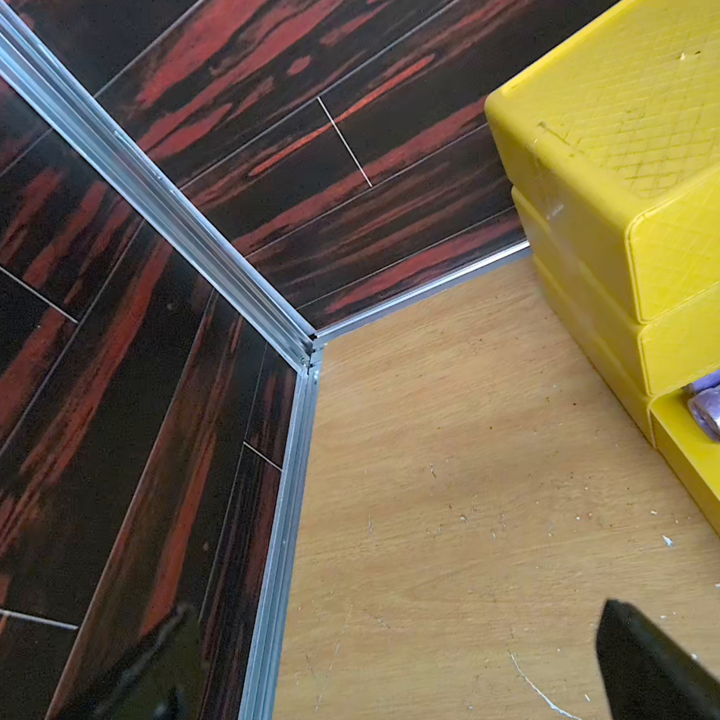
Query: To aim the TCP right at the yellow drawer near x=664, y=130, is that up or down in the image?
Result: up
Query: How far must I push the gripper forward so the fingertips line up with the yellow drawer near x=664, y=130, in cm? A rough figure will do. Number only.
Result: 20
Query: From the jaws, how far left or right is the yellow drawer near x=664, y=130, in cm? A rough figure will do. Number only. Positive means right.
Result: 14
